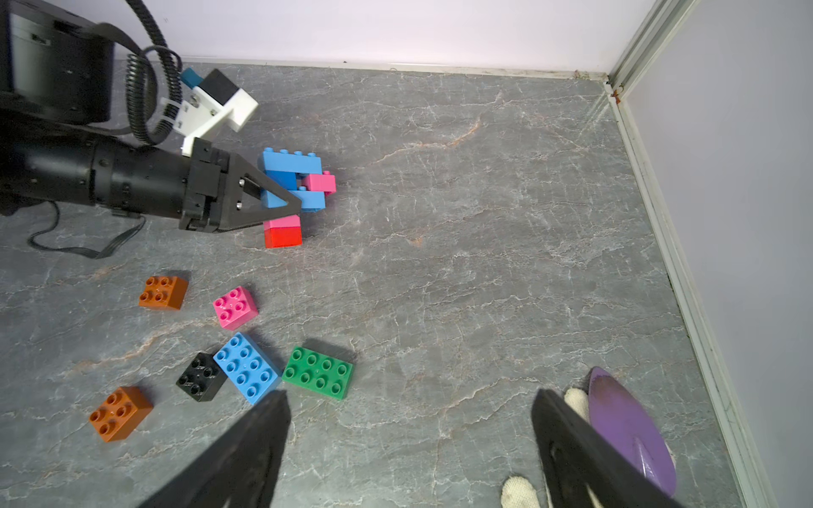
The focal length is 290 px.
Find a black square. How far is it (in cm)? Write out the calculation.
Position in the image: (201, 376)
Edges: (188, 365), (219, 388)
Span in pixels = √((219 - 188)² + (388 - 365)²) = 39 px
Real span ≈ 3.7 cm
Distance from the camera = focal length × real span / span in pixels = 290 × 3.7 / 39 = 27.5 cm
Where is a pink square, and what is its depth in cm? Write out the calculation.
Position in the image: (235, 306)
Edges: (226, 294), (244, 323)
Span in pixels = √((244 - 226)² + (323 - 294)²) = 34 px
Real span ≈ 3.7 cm
Distance from the camera = focal length × real span / span in pixels = 290 × 3.7 / 34 = 31.6 cm
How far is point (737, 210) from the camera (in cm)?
31.8
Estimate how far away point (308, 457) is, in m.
0.270
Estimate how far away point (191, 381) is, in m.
0.278
